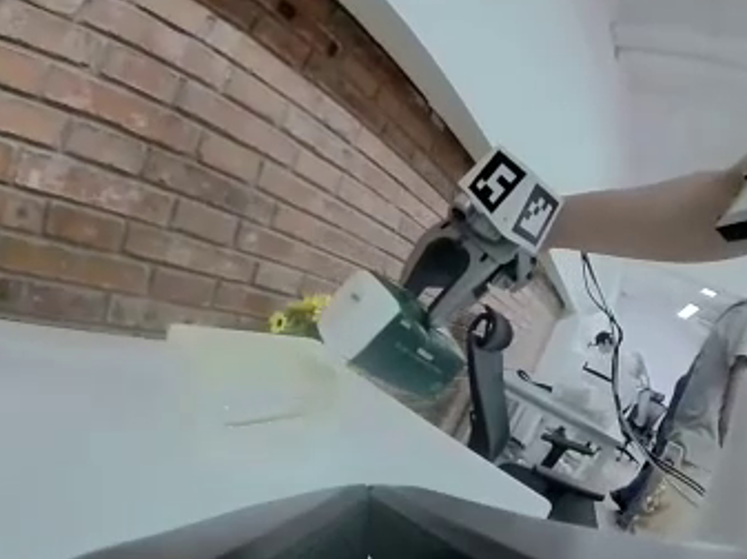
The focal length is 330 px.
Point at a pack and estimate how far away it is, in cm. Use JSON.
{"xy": [391, 340], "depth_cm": 30.4}
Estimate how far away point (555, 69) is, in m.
0.927
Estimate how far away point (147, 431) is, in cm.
31.2
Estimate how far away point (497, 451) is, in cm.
122.9
